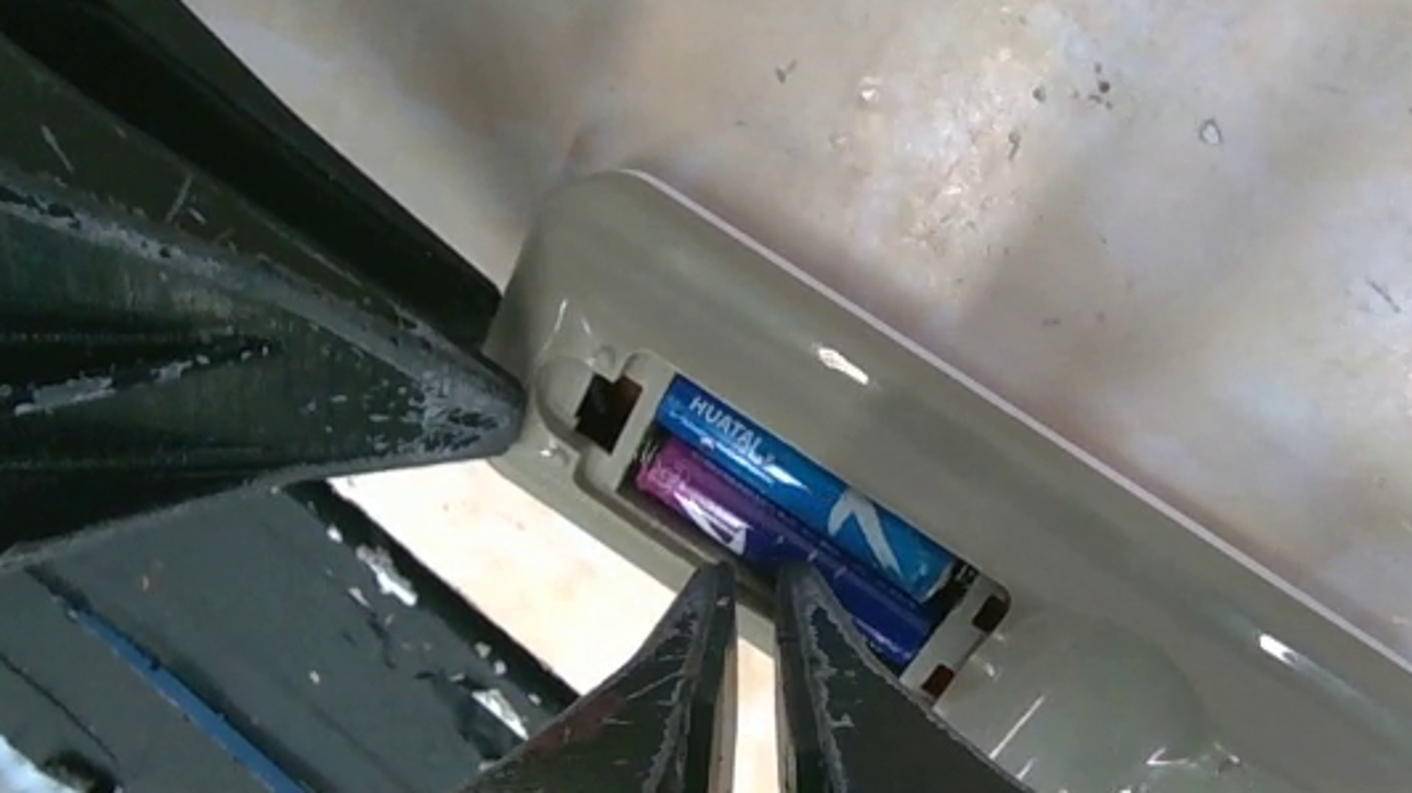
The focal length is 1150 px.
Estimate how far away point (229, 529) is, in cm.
21.2
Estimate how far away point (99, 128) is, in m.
0.101
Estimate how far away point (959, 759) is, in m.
0.085
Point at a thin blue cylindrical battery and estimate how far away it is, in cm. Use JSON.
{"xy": [776, 470], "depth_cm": 14.4}
